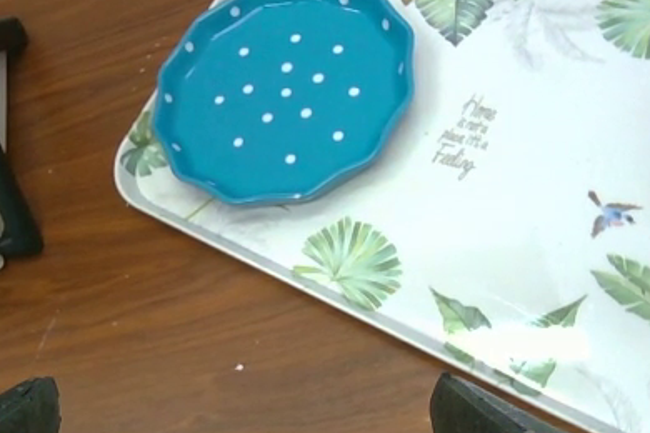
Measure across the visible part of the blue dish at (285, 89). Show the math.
True size ≈ 19.2 cm
Edges: (170, 163), (400, 16)
Size in the image = sqrt((400 - 170)^2 + (163 - 16)^2) = 273 px
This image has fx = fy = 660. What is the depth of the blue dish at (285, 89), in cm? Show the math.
Distance = focal length * true size / size in the image = 660 * 19.2 / 273 = 46.4 cm
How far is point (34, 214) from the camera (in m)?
0.539
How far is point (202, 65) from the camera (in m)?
0.512
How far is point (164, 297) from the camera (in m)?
0.481
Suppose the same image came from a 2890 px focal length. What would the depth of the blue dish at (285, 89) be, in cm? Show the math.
Distance = focal length * true size / size in the image = 2890 * 19.2 / 273 = 203.3 cm
